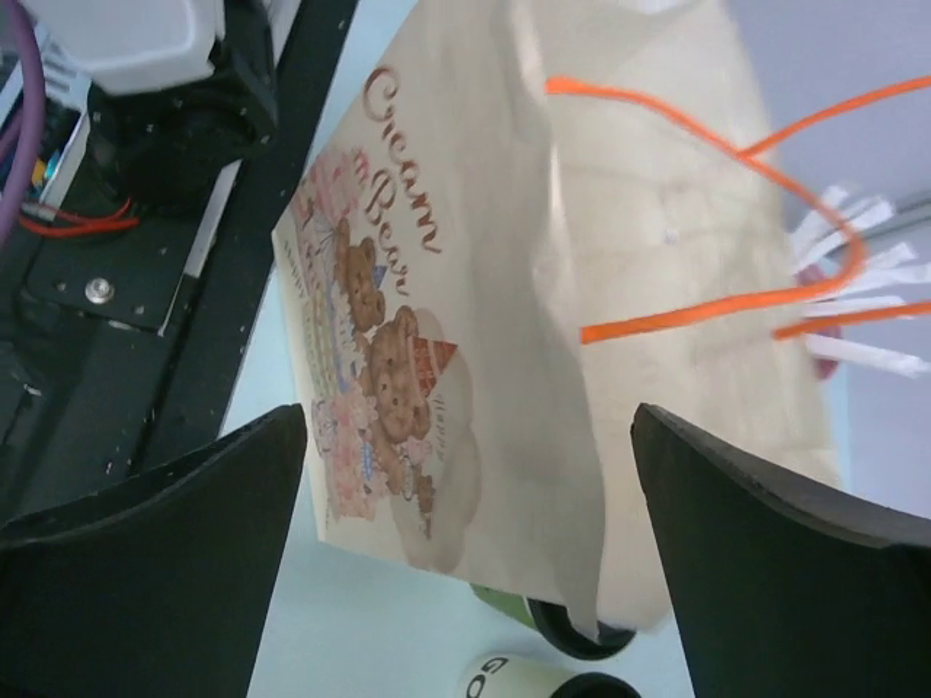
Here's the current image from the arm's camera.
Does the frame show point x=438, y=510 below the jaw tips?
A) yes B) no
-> A)
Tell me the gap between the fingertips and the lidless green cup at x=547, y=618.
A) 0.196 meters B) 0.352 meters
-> A)
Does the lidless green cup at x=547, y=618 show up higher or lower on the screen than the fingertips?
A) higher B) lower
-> B)
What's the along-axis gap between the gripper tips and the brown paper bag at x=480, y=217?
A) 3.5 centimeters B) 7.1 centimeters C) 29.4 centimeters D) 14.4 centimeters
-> B)
